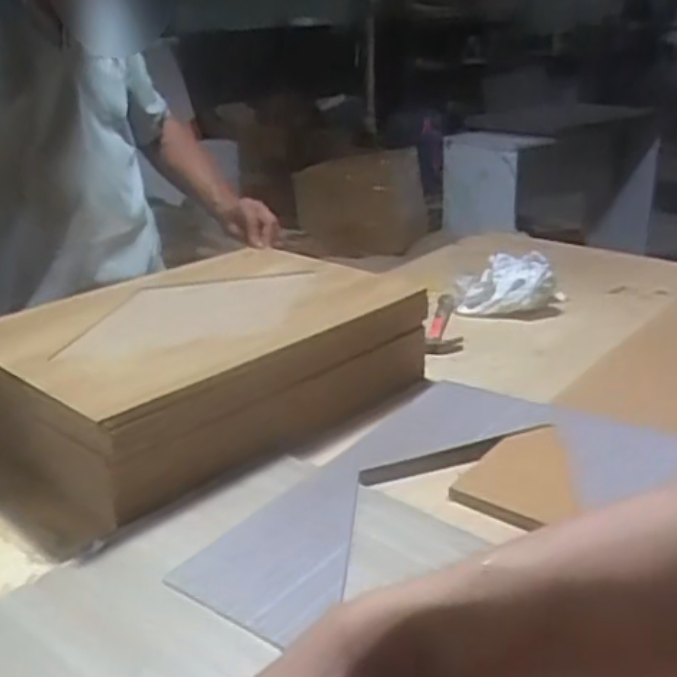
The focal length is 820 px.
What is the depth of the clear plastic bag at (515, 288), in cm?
168.2
